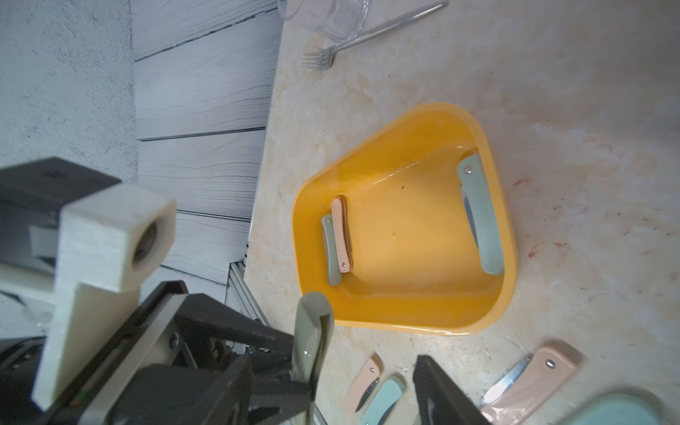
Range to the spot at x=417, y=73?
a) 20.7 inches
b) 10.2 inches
b
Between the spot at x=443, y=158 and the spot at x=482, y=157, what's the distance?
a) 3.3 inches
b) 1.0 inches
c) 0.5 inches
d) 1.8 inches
a
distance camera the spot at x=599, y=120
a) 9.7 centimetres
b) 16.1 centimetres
b
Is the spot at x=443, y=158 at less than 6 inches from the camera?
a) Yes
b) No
b
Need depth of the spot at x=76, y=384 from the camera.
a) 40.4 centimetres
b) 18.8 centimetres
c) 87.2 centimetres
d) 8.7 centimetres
d
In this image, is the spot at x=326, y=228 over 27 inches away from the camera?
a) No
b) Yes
a
